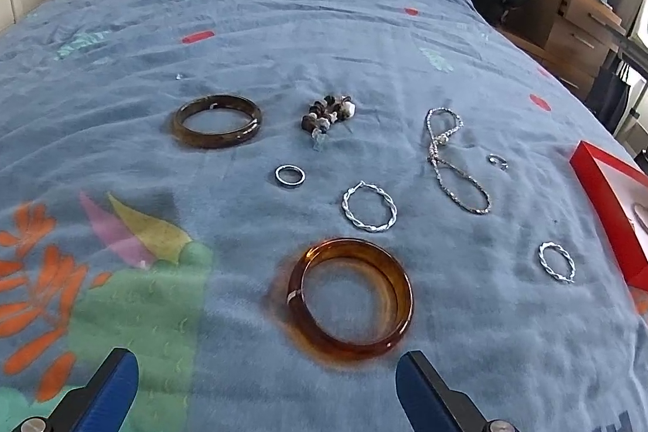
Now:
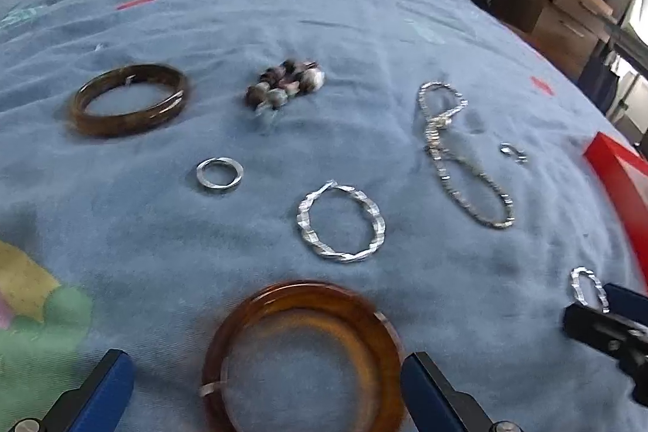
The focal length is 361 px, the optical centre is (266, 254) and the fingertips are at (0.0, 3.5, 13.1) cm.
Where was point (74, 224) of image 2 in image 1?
[200, 203]
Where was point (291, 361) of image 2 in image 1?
[340, 285]
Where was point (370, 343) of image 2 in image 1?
[389, 278]
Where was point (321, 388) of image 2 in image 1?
[359, 302]
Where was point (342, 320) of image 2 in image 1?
[370, 265]
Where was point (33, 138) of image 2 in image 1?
[149, 145]
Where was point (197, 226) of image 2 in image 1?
[279, 207]
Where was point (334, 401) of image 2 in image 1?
[367, 310]
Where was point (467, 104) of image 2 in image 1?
[464, 124]
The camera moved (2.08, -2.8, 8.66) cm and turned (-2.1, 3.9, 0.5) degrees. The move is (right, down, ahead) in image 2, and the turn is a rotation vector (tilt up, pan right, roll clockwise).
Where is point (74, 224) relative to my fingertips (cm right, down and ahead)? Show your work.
Match in image 1: (200, 203)
Lens distortion: too large to triangulate
Depth: about 14.1 cm
Right of the camera: about -8.3 cm
Down from the camera: about -1.3 cm
Offset = (right, down, depth) - fingertips = (-8.3, -1.3, 14.1) - (0.0, 3.5, 13.1) = (-8.3, -4.8, 1.0) cm
Would the fingertips close on that exact spot? no
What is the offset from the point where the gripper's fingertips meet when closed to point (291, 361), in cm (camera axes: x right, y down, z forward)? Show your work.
Match in image 1: (340, 285)
Lens distortion: small
Without the rotation = (340, 285) rotated by (2.1, -3.9, -0.5) degrees = (315, 271)
Parallax in y = 271 - 361 = -90 px
Pixels from centre = 271 - 254 = 17 px
Depth = (focal length * move down - pixels from centre * move ahead) / parallax = (361 * (-2.8) - 17 * 8.66) / (-90) = (-1010.8 - 147.22) / (-90) = -1158.02 / (-90) = 12.9 cm
Right of the camera = (x - centre x) * depth / focal length = (291 - 266) * 12.9 / 361 = 0.9 cm
Down from the camera = (y - centre y) * depth / focal length = (361 - 254) * 12.9 / 361 = 3.8 cm
Offset = (right, down, depth) - fingertips = (0.9, 3.8, 12.9) - (0.0, 3.5, 13.1) = (0.9, 0.3, -0.2) cm
Would the fingertips close on that exact spot? yes
